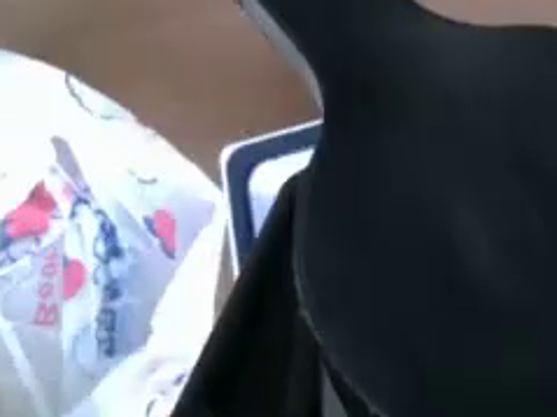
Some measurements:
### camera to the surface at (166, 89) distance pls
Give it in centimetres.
Roughly 50.6 centimetres

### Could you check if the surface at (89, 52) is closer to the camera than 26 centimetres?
No

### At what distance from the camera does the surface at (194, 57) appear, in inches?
Roughly 20.1 inches

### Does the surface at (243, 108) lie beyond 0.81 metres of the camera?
No

